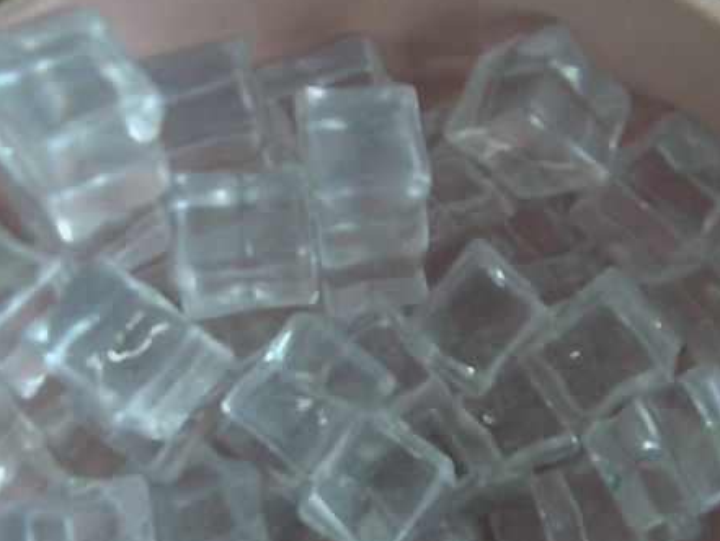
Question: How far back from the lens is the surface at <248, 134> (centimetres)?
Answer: 14.0

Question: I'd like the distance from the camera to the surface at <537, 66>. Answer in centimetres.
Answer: 13.2

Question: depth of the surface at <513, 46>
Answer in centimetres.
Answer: 13.2

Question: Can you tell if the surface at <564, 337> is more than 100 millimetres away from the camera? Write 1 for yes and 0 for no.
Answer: 1

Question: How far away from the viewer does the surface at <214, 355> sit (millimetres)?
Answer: 146

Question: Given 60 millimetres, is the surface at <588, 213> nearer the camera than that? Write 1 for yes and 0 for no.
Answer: 0

